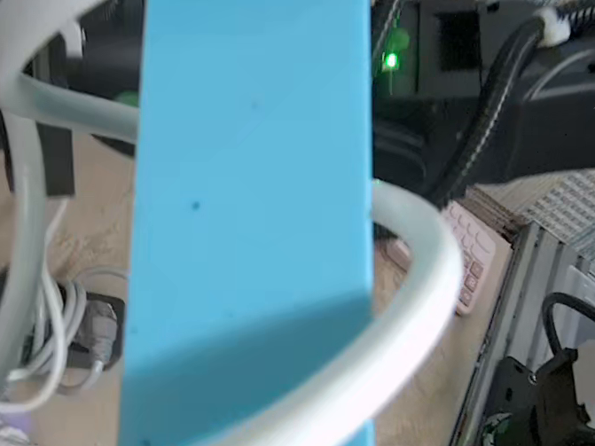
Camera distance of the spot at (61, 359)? Its depth is about 39.9 cm.
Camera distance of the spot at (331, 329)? Its depth is about 7.8 cm.
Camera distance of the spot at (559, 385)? Its depth is about 50.2 cm.
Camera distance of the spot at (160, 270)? Its depth is about 7.8 cm.
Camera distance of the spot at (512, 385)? Its depth is about 61.3 cm.
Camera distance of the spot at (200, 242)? Its depth is about 7.9 cm.
